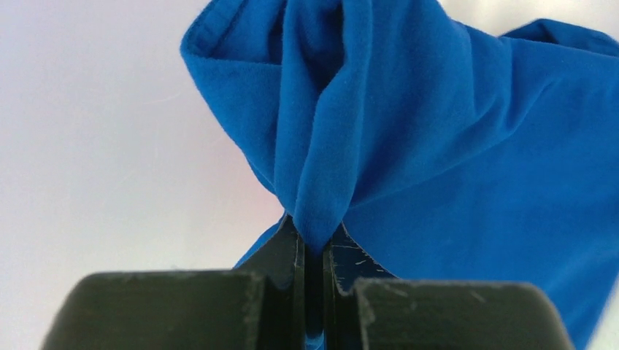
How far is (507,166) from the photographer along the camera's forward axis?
0.685 ft

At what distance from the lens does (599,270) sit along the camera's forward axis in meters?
0.215

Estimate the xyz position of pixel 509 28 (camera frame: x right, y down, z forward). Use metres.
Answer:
(0.149, -0.112, 0.239)

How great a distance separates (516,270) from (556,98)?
0.117 meters

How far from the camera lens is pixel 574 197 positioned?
211mm

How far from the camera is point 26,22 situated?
24.5 centimetres

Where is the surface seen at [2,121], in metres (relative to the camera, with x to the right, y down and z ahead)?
(-0.259, -0.044, 0.259)

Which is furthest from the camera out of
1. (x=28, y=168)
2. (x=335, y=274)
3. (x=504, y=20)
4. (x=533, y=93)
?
(x=28, y=168)

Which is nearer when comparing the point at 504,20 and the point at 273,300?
the point at 273,300

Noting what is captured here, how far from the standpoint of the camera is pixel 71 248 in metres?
0.291

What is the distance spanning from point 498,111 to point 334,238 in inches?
5.52

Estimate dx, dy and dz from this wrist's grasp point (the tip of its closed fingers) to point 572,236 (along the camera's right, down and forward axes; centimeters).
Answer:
(17.6, 2.3, 6.4)

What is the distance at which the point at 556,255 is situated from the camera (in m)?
0.215

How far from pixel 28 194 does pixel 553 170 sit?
1.379ft

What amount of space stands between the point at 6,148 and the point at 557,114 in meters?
0.423

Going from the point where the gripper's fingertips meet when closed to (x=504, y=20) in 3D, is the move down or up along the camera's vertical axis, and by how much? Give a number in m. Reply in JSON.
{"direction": "up", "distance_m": 0.140}

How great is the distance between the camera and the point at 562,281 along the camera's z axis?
0.708 ft

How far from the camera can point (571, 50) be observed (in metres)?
0.197

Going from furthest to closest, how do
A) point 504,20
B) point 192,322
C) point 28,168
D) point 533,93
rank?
point 28,168, point 504,20, point 533,93, point 192,322

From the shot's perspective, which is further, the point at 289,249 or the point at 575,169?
the point at 575,169

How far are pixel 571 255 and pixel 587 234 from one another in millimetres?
18

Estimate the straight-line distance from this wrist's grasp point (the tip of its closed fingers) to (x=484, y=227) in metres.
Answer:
0.132

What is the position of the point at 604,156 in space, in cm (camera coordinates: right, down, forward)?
(19.0, -1.2, 20.4)

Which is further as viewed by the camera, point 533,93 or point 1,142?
point 1,142

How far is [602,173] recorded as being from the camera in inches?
8.10

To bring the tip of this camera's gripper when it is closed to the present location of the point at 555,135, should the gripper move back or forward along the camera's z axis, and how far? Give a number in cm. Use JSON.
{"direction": "forward", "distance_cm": 5.6}
